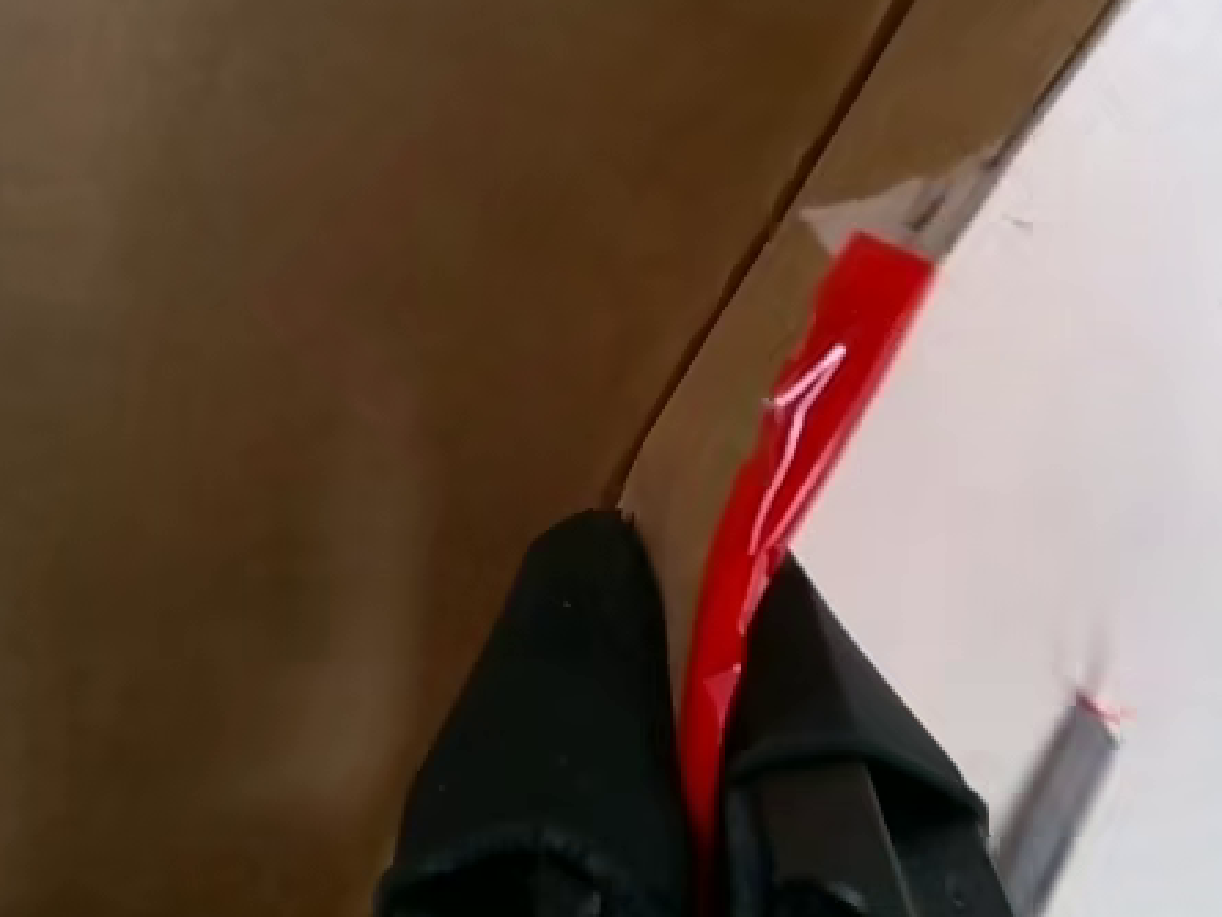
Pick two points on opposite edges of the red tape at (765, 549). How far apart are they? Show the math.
Physical size ≈ 3.3 cm
Endpoints: (681, 763), (889, 240)
Size in the image = √((889 - 681)² + (763 - 240)²) = 563 px
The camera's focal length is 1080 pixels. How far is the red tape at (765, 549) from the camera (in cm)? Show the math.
Depth = focal length × physical size / size in the image = 1080 × 3.3 / 563 = 6.3 cm
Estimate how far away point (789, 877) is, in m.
0.06
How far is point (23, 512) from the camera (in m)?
0.12
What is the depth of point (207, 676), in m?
0.13
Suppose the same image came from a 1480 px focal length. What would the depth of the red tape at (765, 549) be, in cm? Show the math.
Depth = focal length × physical size / size in the image = 1480 × 3.3 / 563 = 8.7 cm
